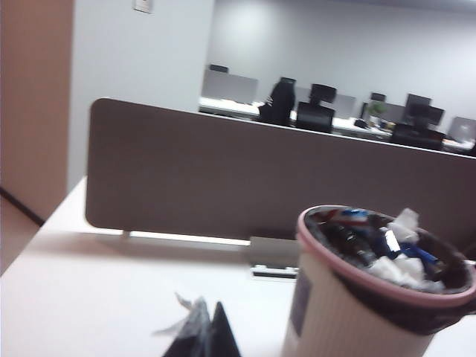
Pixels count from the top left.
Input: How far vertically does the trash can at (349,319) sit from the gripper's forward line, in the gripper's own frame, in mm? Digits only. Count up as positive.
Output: -293
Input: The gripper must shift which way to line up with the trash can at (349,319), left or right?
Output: right
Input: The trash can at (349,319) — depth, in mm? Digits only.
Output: 440
